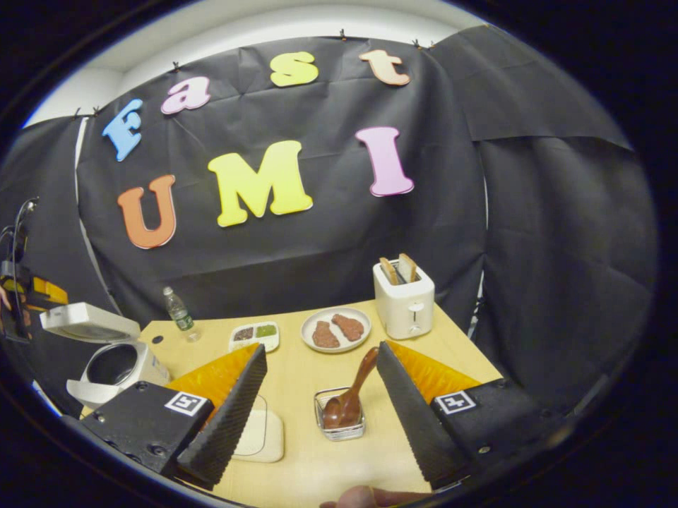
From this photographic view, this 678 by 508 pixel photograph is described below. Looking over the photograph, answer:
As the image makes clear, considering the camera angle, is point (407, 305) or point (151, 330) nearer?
point (407, 305)

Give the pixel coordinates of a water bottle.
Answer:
(178, 313)

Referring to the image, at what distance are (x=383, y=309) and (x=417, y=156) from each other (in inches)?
26.89

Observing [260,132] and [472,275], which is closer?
[260,132]

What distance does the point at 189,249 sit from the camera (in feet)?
2.434

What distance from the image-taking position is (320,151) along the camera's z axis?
76.2 centimetres

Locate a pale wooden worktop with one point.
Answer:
(304, 451)

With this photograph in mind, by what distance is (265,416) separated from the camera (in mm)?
327

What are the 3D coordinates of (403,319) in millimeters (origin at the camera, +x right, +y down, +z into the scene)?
(161, 179, 520)

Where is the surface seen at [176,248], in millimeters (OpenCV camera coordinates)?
(-632, -30, 726)

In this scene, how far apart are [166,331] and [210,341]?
26.8 centimetres

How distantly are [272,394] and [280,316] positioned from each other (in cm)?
36.1

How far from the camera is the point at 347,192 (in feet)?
2.615

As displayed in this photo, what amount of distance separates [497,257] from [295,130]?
1.042 m

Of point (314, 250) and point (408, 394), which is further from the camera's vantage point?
point (314, 250)

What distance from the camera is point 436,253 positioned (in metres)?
0.906

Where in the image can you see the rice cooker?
[114, 364]

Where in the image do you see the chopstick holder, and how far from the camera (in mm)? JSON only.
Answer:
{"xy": [341, 422], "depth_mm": 260}

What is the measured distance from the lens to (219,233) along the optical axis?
75.8 centimetres

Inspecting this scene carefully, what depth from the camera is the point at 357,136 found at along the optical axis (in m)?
0.761

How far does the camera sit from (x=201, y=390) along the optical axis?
0.230 feet

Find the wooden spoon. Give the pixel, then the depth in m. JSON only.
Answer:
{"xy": [353, 396], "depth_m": 0.287}

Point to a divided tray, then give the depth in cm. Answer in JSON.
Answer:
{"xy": [253, 335], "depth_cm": 62.5}
